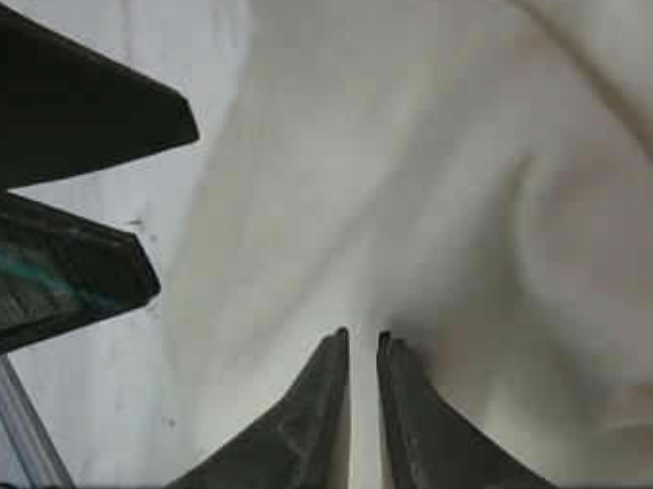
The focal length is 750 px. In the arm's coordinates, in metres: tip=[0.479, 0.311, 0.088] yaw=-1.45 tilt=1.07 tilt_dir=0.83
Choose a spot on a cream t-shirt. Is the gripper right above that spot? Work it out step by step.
Cream t-shirt: at (531, 169)
Going straight down, the gripper lands at: (572, 303)
Error right in the picture ≈ 0.028 m (as if seen from straight overhead; perspective puts the point's pixel left of the landing spot)
Error up in the picture ≈ 0.037 m
Picture right, in the arm's axes = (cos(yaw), sin(yaw)) = (cos(-1.45), sin(-1.45)) = (0.121, -0.993)
Picture up, in the arm's axes = (-sin(yaw), cos(yaw)) = (0.993, 0.121)
Move = error right * picture right + error up * picture up = 0.028 * (0.121, -0.993) + 0.037 * (0.993, 0.121) = (0.040, -0.023) m
Target = tip + move = (0.479, 0.311) + (0.040, -0.023) = (0.519, 0.288) m
Distance to move = sqrt(0.040^2 + (-0.023)^2) = 0.046 m
Lined up (within 0.02 m)? 0.046 >= 0.02, so no
